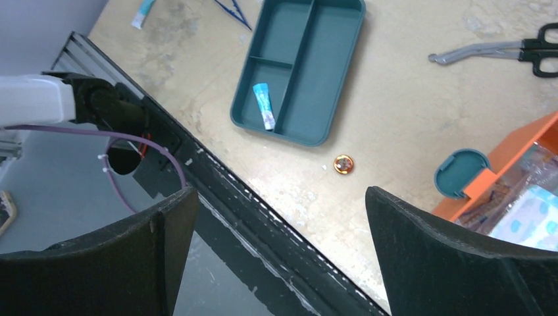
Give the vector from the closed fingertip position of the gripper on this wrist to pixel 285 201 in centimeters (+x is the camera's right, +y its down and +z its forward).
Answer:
(0.4, 4.1, 27.4)

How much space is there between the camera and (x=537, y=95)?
1.076 ft

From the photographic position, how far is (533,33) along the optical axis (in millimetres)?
334

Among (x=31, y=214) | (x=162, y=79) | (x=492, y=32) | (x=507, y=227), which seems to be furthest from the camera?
(x=31, y=214)

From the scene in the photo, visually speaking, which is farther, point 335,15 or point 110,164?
point 110,164

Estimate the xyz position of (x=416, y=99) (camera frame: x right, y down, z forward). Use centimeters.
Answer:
(17.3, -8.3, 37.2)

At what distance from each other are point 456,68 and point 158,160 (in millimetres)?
475

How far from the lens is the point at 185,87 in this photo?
1.651 feet

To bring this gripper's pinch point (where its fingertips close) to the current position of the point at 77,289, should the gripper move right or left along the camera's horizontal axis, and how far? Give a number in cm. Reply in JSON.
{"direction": "left", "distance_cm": 4.5}

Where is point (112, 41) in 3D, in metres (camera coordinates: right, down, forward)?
(-0.351, -0.246, 0.576)

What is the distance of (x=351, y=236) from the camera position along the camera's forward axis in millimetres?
388

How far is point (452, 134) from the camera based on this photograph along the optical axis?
35.5 centimetres

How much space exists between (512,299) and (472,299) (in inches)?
0.42

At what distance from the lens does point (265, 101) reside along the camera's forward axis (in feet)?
1.44

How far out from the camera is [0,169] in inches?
25.49

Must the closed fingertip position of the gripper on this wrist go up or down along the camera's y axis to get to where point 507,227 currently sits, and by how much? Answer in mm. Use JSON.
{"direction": "down", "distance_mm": 48}

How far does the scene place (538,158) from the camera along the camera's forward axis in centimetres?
29.8

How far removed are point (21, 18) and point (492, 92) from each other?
0.80 meters

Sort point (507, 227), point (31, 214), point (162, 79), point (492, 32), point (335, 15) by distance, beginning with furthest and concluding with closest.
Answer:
point (31, 214)
point (162, 79)
point (335, 15)
point (492, 32)
point (507, 227)

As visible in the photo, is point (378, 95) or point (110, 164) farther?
point (110, 164)

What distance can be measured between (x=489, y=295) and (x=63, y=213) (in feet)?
2.34

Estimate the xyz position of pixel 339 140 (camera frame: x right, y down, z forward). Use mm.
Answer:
(77, -31, 403)

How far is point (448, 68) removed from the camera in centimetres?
36.2

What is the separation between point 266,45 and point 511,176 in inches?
14.43

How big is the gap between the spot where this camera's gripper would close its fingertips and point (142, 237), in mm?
74

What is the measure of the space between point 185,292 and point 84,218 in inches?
10.49

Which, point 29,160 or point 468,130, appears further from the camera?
point 29,160
